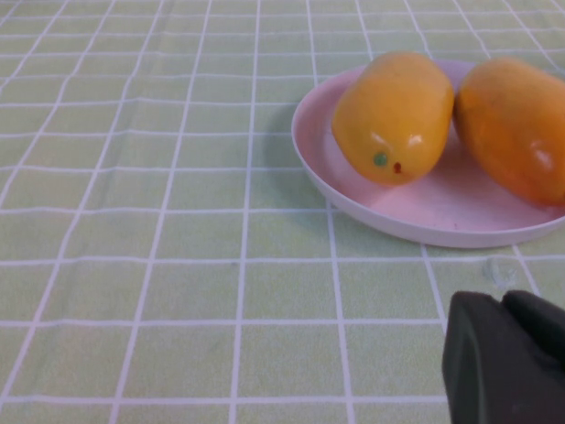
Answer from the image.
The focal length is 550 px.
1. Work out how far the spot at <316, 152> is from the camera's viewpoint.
35.6 cm
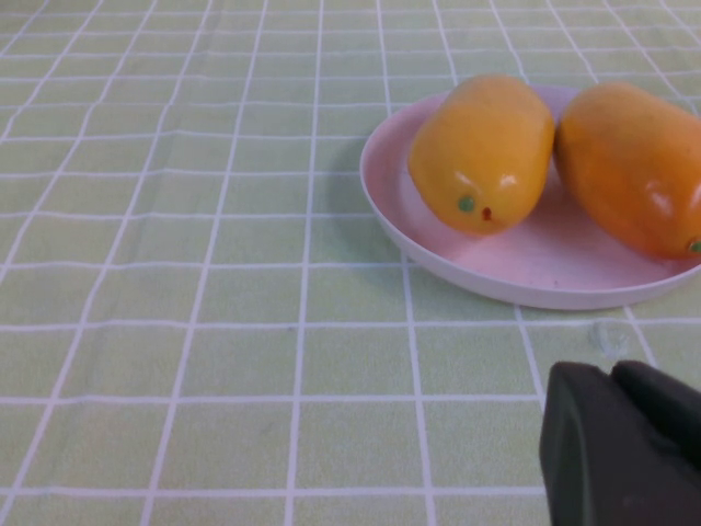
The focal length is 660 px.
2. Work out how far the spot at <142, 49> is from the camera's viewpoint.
51.2 cm
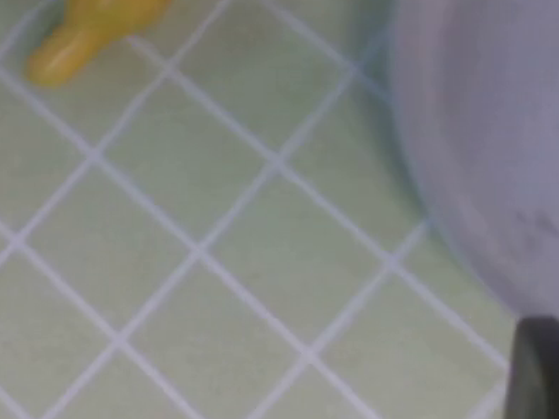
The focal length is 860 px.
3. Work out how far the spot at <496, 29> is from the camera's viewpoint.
28.3 cm
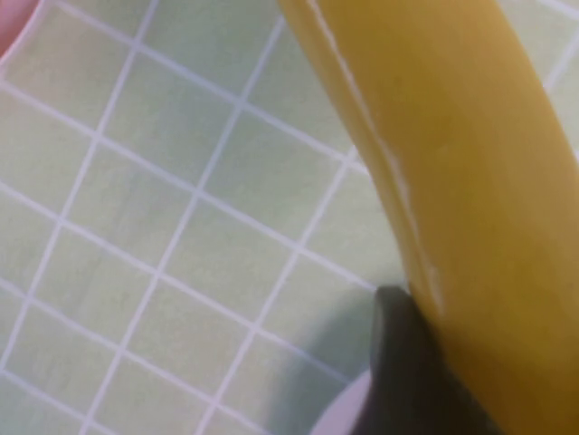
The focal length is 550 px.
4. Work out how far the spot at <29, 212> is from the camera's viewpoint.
23.5 cm
